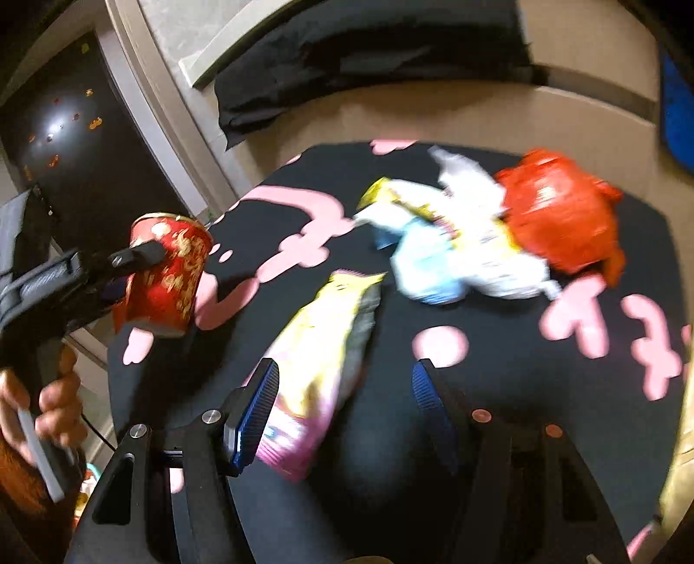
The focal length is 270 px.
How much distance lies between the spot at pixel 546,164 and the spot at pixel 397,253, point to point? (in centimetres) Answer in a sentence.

The spot at pixel 397,253 lies at a distance from the spot at pixel 546,164 of about 12 cm.

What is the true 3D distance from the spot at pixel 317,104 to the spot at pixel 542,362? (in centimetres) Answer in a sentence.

The distance separating the spot at pixel 317,104 and the spot at pixel 542,362 is roughly 49 cm.

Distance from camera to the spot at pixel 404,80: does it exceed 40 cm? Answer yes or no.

no

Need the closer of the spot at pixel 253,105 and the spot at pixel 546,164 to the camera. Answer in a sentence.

Between the spot at pixel 253,105 and the spot at pixel 546,164, the one more in the foreground is the spot at pixel 546,164.

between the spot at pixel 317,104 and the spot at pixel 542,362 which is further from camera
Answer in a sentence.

Of the spot at pixel 317,104 and the spot at pixel 542,362, the camera is farther from the spot at pixel 317,104.

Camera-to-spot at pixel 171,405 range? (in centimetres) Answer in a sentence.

Along the camera's viewing axis, the spot at pixel 171,405 is 19 cm out.

